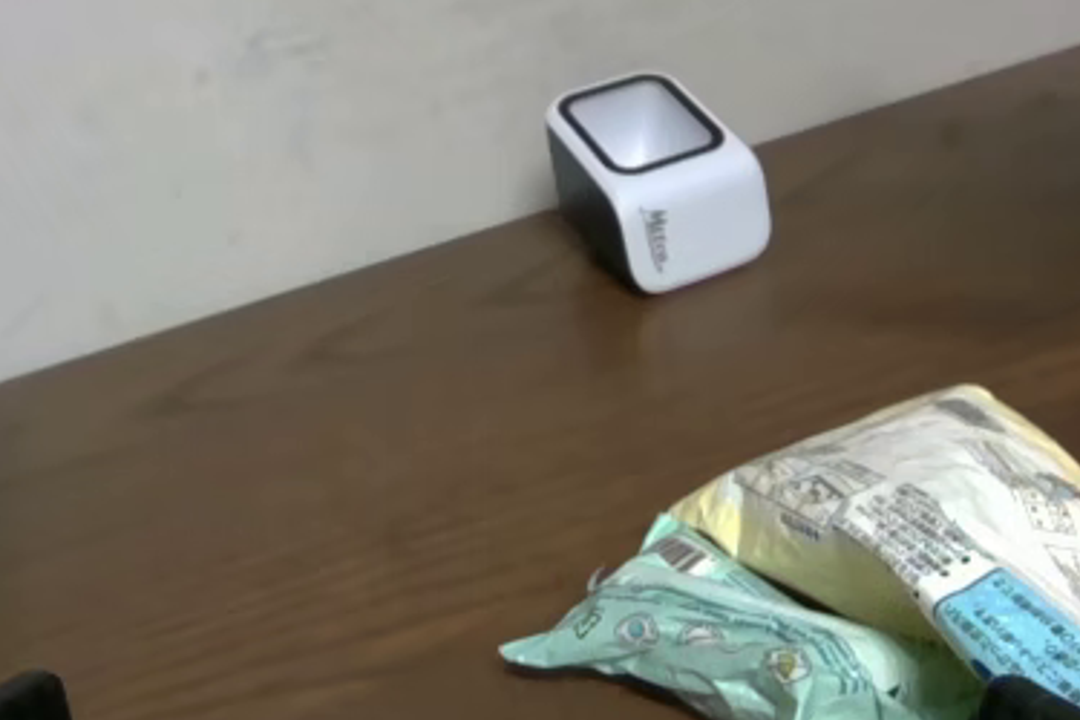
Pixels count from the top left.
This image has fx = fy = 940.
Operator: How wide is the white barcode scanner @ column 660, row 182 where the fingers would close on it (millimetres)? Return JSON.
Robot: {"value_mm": 112}
